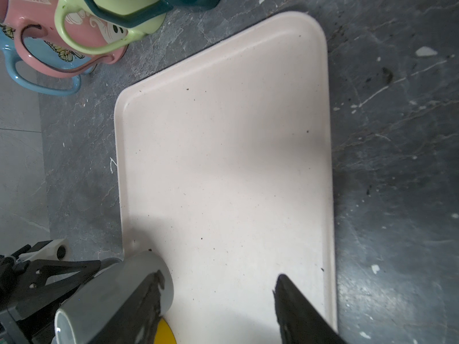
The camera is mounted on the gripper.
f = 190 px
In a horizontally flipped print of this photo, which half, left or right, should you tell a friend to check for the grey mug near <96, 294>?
right
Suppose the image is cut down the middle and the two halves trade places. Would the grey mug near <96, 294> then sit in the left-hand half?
no
